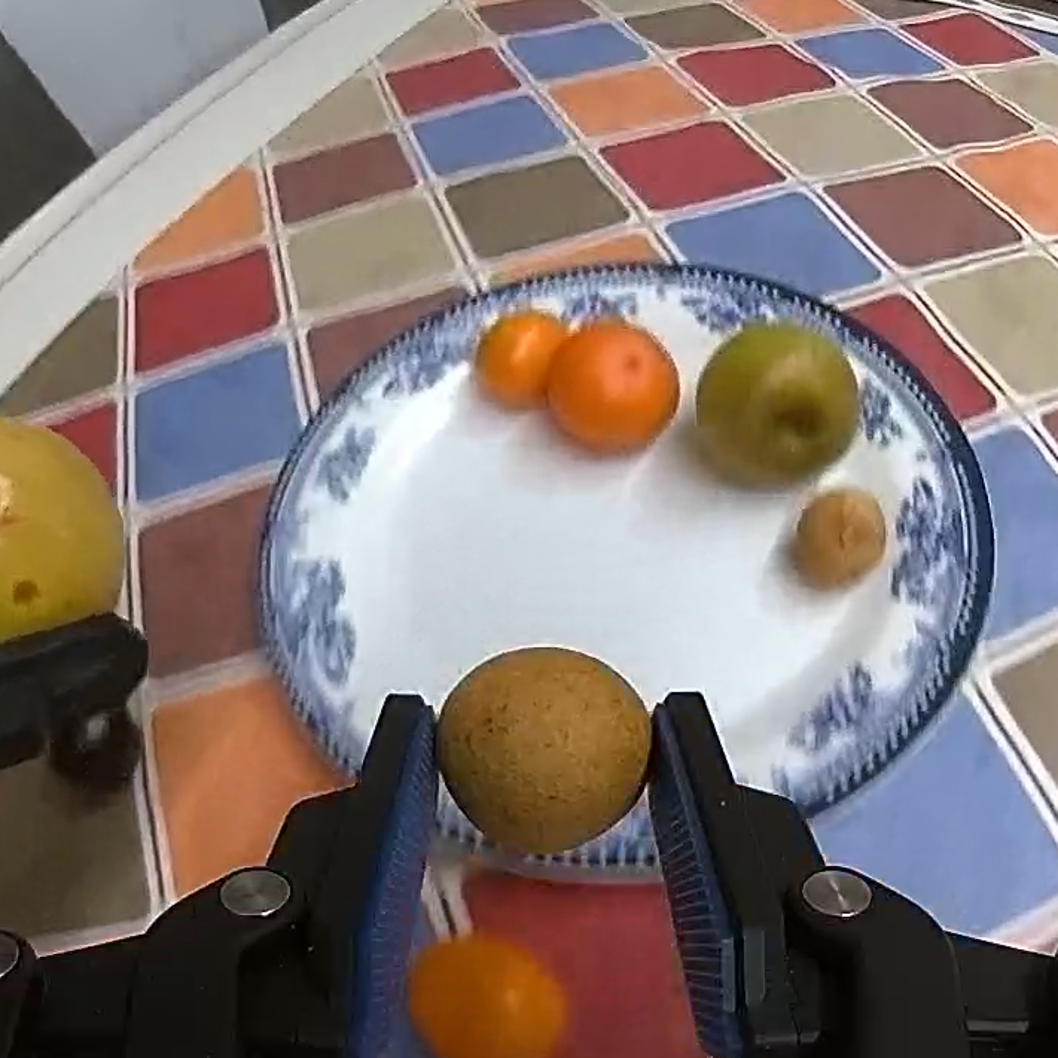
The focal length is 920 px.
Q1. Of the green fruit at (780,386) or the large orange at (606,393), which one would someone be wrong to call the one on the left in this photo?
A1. the green fruit

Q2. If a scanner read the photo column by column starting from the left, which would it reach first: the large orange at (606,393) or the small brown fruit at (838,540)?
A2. the large orange

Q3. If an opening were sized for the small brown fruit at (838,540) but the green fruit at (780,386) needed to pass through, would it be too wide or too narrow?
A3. too narrow

